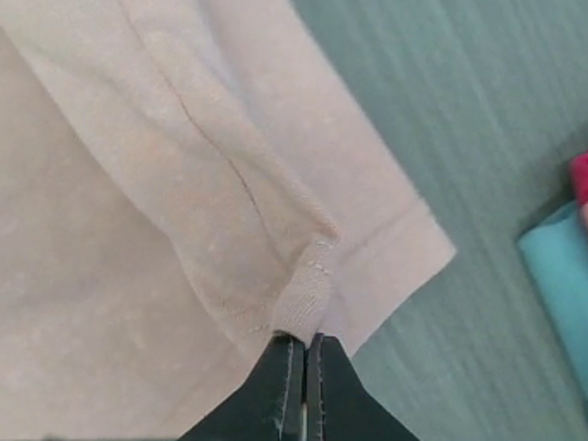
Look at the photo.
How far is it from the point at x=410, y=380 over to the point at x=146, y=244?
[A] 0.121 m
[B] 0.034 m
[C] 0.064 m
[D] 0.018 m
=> A
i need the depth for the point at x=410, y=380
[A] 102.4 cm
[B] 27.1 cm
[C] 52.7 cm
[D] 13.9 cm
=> B
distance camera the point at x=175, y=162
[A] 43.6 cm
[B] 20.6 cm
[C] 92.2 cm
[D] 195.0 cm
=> B
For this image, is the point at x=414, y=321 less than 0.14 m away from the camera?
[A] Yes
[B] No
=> B
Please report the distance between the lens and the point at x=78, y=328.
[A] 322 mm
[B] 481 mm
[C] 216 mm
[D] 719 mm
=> C
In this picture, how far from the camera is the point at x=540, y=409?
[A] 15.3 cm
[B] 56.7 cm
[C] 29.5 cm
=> C
